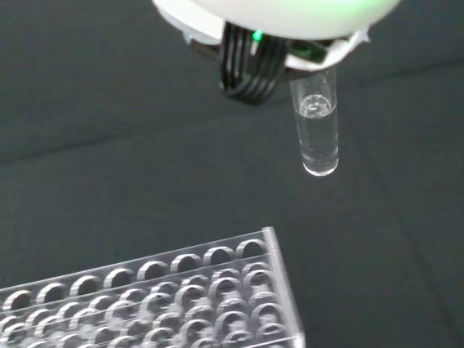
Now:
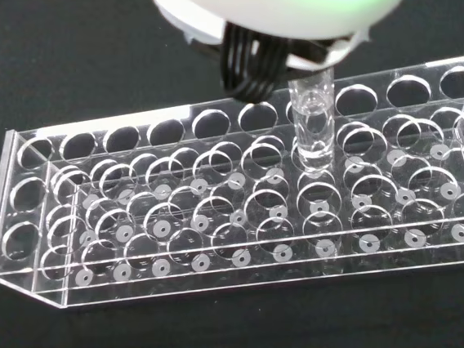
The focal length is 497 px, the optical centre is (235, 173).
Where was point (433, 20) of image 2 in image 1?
[257, 191]
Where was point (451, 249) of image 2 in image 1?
out of view
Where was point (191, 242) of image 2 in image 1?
out of view
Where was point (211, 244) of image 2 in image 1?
out of view
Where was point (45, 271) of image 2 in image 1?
out of view
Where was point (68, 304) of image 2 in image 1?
out of view
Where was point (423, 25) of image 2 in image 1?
[251, 194]
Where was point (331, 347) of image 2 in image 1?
out of view
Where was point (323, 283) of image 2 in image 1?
out of view
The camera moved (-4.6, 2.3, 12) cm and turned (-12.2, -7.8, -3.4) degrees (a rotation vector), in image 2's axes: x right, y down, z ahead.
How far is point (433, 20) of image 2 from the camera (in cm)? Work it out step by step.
Match in image 1: (257, 191)
Lens distortion: small
With the camera's turn undone = (257, 191) rotated by (12.2, 7.8, 3.4) degrees = (329, 87)
Parallax in x = 329 - 433 = -104 px
Pixels from centre = 329 - 235 = 94 px
Depth = (focal length · move right - pixels from centre · move ahead) / parallax = (497 · (-4.6) - 94 · 12) / (-104) = (-2286.2 - 1128) / (-104) = -3414.2 / (-104) = 32.8 cm
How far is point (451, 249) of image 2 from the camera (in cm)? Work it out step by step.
Match in image 1: out of view, so can't triangulate
Depth by eye ≈ 26.9 cm
